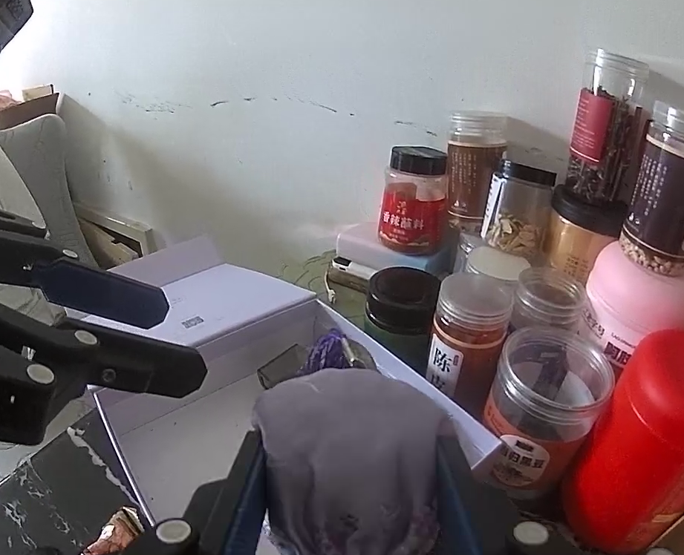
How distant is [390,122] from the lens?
19.90 inches

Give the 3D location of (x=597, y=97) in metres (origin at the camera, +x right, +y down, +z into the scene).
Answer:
(0.215, -0.158, 0.322)

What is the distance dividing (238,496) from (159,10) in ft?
2.609

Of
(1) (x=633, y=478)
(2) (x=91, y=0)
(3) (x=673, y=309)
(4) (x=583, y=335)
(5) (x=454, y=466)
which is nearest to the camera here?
(5) (x=454, y=466)

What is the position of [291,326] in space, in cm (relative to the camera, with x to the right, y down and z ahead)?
(-4.7, 4.6, 42.1)

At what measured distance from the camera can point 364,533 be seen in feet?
0.323

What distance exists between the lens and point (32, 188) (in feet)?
2.568

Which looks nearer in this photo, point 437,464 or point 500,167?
point 437,464

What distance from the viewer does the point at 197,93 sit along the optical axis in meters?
0.658

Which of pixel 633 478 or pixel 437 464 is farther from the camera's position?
pixel 633 478

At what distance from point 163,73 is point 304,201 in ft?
1.177

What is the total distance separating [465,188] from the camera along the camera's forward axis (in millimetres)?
425

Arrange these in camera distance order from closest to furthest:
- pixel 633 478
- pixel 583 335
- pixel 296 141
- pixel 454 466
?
1. pixel 454 466
2. pixel 633 478
3. pixel 583 335
4. pixel 296 141

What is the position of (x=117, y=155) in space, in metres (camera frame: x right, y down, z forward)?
(-0.475, -0.267, 0.859)

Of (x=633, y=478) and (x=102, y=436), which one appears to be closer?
(x=633, y=478)

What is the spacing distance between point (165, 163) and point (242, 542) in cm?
80.6

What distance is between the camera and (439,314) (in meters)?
0.344

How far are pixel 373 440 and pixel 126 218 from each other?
38.62 inches

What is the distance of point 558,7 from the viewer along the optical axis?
13.56 inches

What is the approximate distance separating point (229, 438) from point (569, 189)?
37.4 cm

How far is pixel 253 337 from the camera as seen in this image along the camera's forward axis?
398mm

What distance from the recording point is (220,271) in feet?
1.858

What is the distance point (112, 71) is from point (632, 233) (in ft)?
2.975
